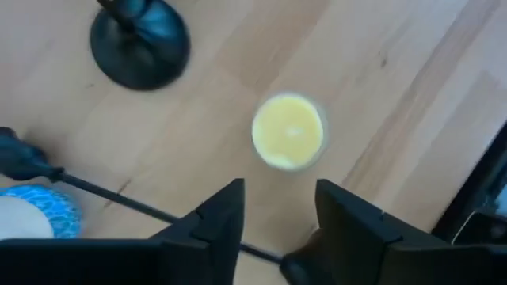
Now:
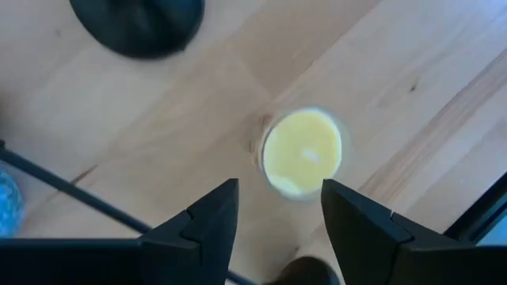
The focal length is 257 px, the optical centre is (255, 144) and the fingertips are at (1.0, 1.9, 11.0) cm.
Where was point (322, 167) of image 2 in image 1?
[308, 140]
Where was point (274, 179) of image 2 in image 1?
[268, 158]
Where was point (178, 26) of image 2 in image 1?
[171, 58]
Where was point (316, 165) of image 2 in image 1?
[301, 139]
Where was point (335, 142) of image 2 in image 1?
[314, 117]
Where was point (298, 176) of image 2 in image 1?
[288, 151]
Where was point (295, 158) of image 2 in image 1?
[282, 137]
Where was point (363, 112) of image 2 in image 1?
[342, 93]
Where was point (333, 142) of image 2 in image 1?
[312, 118]
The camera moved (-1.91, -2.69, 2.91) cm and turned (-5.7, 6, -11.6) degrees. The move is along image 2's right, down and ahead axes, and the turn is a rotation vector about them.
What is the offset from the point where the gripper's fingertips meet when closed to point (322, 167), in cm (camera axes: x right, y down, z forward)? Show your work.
Same point in image 1: (308, 140)
Lens distortion: small
Corrected for the turn = (308, 140) rotated by (5.7, -6, 11.6) degrees = (283, 123)
Shift in y = 123 - 167 = -44 px
Pixels from centre = 123 - 144 = -21 px
Depth = (focal length * move down - pixels from centre * move ahead) / shift = (257 * (-2.69) - (-21) * 2.91) / (-44) = (-691.33 - (-61.11)) / (-44) = -630.22 / (-44) = 14.3 cm
Right of the camera = (x - centre x) * depth / focal length = (322 - 255) * 14.3 / 257 = 3.7 cm
Down from the camera = (y - centre y) * depth / focal length = (167 - 144) * 14.3 / 257 = 1.3 cm
Offset = (right, down, depth) - fingertips = (3.7, 1.3, 14.3) - (1.0, 1.9, 11.0) = (2.7, -0.6, 3.3) cm
Between the fingers? no
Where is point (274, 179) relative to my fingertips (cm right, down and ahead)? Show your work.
Same point in image 1: (268, 158)
Lens distortion: small
Corrected for the turn = (268, 158) rotated by (5.7, -6, 11.6) degrees = (241, 132)
Shift in y = 132 - 179 = -47 px
Pixels from centre = 132 - 144 = -12 px
Depth = (focal length * move down - pixels from centre * move ahead) / shift = (257 * (-2.69) - (-12) * 2.91) / (-47) = (-691.33 - (-34.92)) / (-47) = -656.41 / (-47) = 14.0 cm
Right of the camera = (x - centre x) * depth / focal length = (274 - 255) * 14.0 / 257 = 1.0 cm
Down from the camera = (y - centre y) * depth / focal length = (179 - 144) * 14.0 / 257 = 1.9 cm
Offset = (right, down, depth) - fingertips = (1.0, 1.9, 14.0) - (1.0, 1.9, 11.0) = (0.0, 0.0, 3.0) cm
Between the fingers? no
